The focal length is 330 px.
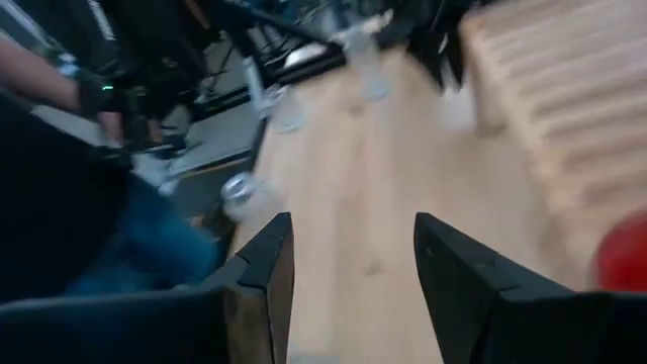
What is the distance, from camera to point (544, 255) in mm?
335

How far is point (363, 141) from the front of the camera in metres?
0.574

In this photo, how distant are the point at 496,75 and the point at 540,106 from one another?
5.7 centimetres

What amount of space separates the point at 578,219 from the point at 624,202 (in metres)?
0.025

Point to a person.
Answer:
(62, 91)

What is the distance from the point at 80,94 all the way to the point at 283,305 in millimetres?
806

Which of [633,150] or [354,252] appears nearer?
[633,150]

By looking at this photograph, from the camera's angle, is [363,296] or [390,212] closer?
[363,296]

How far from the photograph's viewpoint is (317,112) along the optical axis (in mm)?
703

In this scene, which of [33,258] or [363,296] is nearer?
[363,296]

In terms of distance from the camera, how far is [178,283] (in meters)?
0.885

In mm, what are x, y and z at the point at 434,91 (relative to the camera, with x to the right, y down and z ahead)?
(196, -157, 576)

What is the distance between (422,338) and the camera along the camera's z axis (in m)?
0.336

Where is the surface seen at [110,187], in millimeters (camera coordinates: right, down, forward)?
(-489, 16, 750)

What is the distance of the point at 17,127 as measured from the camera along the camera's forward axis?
0.592m

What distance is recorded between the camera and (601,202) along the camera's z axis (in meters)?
0.186

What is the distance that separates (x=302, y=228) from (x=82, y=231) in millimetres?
500

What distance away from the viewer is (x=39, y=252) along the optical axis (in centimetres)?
60.4
